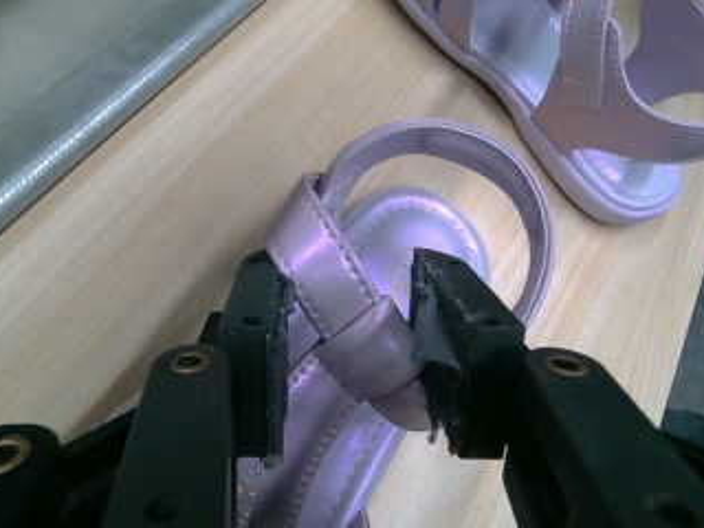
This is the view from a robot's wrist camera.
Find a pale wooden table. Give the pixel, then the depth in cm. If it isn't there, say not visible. x=119, y=232, 15 cm
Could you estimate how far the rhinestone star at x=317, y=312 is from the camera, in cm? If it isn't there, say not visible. not visible
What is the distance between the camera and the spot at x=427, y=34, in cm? 21 cm
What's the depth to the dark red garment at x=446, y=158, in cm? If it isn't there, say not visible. not visible
